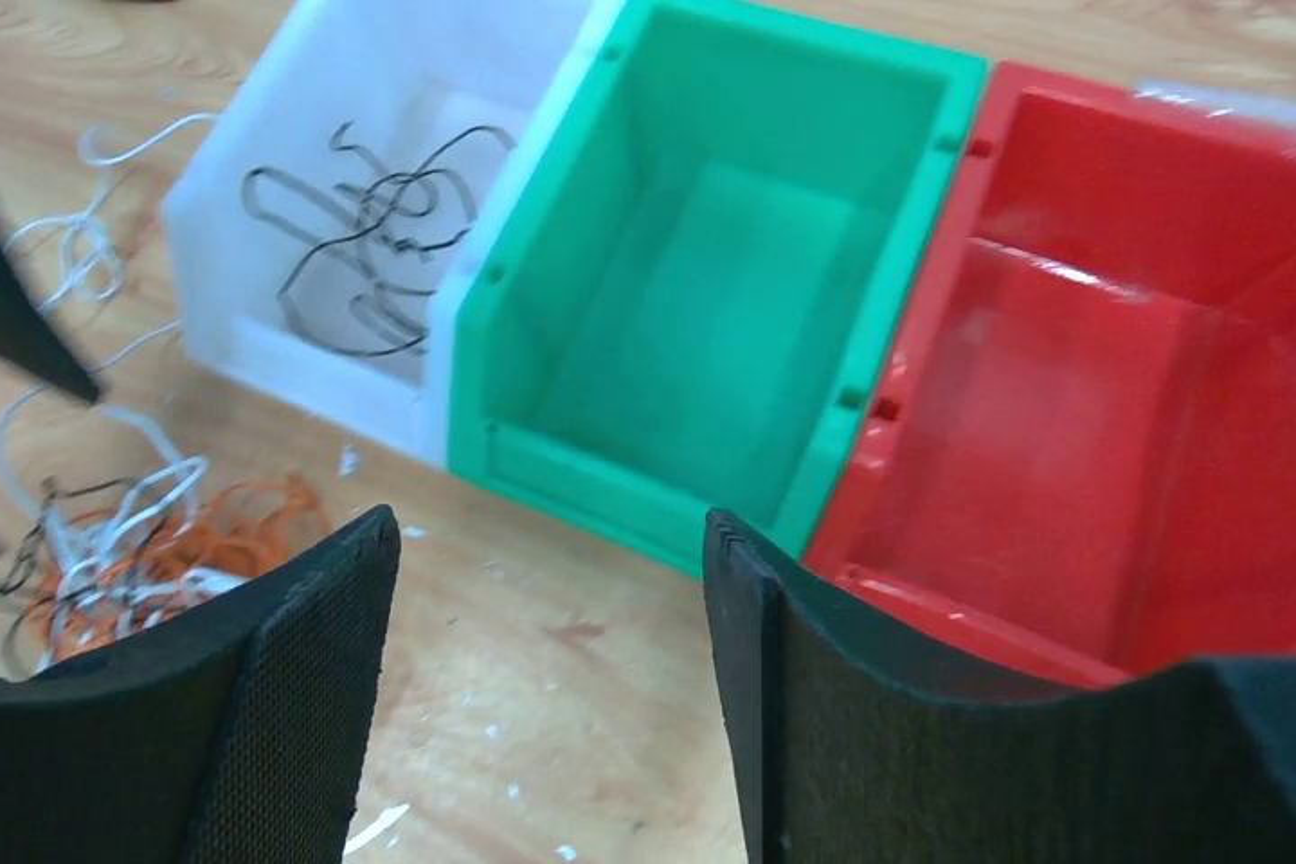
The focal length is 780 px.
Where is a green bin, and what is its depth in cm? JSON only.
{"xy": [677, 319], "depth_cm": 31.0}
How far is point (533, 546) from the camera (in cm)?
29.2
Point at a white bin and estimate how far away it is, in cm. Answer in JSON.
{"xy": [317, 292], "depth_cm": 33.5}
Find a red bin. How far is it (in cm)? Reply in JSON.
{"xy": [1091, 512], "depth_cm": 26.6}
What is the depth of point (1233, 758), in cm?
3.4
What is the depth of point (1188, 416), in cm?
26.8
